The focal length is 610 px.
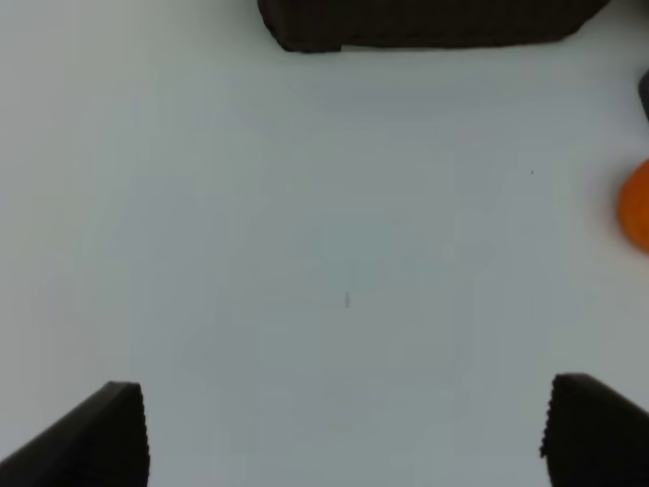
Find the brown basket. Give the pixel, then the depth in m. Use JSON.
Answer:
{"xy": [426, 23], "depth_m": 0.443}

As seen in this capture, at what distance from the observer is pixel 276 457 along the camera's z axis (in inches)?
14.97

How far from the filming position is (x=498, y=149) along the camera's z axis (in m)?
0.459

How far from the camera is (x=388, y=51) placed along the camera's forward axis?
47.9 centimetres

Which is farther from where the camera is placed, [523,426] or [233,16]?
[233,16]

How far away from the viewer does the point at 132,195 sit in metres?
0.427

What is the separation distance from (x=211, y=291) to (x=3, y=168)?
168mm

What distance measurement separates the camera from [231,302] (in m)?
0.409

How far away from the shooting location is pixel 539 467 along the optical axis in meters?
0.389

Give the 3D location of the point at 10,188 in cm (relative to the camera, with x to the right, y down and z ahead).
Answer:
(-21.7, -4.0, 42.2)

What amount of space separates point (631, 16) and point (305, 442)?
1.387ft

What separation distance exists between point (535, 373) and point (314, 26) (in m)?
0.281

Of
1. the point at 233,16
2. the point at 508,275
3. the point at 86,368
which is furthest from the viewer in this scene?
the point at 233,16

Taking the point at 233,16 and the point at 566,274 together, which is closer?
the point at 566,274

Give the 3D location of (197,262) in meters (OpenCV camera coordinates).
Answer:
(-0.090, 0.010, 0.416)

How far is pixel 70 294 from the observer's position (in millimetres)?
403

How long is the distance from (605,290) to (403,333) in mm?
146

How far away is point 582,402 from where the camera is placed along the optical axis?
0.107m
